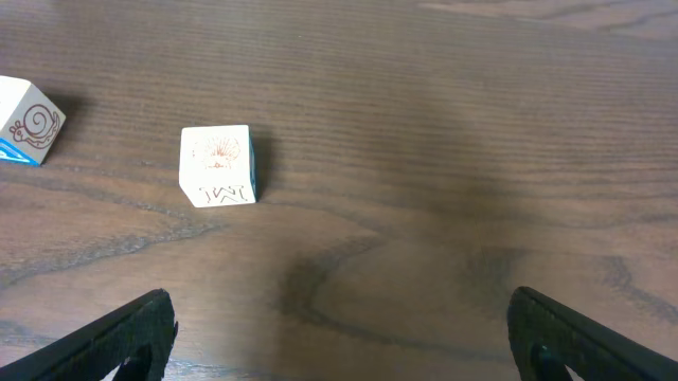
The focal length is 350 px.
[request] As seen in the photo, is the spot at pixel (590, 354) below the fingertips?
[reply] yes
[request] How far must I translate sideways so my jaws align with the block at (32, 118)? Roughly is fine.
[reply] left by 143 mm
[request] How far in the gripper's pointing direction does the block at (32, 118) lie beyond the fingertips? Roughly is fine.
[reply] about 86 mm
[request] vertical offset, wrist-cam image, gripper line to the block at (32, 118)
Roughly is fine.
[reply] up by 35 mm
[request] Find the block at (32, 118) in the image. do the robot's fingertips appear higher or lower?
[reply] lower
